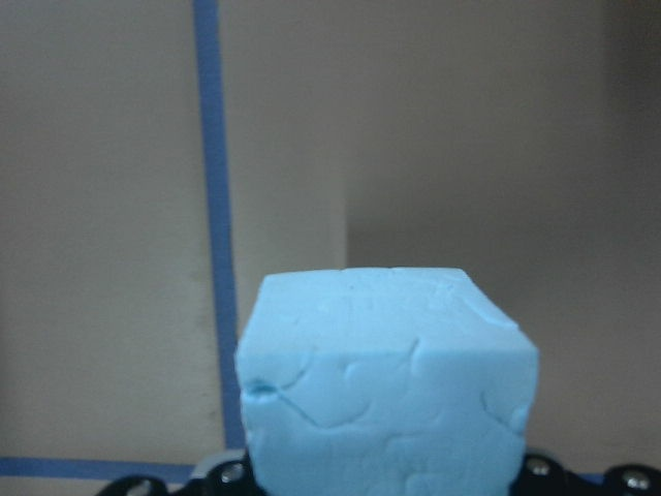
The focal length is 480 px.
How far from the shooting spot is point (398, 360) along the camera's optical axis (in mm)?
101

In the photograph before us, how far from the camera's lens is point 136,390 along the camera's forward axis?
21.6 cm

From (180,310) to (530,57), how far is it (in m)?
0.174

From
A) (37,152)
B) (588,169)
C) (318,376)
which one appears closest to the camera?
(318,376)

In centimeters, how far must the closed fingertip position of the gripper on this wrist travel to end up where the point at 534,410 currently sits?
8.2

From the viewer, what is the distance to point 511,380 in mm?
101

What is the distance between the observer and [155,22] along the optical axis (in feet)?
0.635

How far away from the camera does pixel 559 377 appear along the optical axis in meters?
0.196

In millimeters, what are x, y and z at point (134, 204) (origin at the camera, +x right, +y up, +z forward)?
(-84, 19, 204)

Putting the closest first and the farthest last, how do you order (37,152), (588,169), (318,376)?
1. (318,376)
2. (588,169)
3. (37,152)

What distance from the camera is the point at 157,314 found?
21.0 cm

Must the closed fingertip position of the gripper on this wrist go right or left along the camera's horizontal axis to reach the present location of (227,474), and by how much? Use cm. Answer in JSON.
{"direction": "left", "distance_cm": 3.6}

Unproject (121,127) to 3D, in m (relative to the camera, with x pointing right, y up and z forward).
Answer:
(-0.088, 0.050, 0.201)

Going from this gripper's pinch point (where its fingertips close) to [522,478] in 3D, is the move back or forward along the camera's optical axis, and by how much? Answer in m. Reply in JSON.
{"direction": "back", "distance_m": 0.054}

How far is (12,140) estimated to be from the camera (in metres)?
0.206

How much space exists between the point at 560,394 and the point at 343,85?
0.501ft

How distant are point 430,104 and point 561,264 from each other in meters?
0.081

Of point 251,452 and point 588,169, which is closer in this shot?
point 251,452

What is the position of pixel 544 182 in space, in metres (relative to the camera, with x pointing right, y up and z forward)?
(0.082, 0.025, 0.186)

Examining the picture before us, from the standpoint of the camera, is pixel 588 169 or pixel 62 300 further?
pixel 62 300

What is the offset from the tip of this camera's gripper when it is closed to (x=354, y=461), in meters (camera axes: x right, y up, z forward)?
(-0.007, 0.012, -0.057)

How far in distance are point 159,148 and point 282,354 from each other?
5.24 inches

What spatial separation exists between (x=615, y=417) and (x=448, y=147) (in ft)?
0.425

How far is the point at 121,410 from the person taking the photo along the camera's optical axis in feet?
0.714

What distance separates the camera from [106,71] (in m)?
0.198

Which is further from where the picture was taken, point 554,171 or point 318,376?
point 554,171

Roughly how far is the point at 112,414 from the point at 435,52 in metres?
0.209
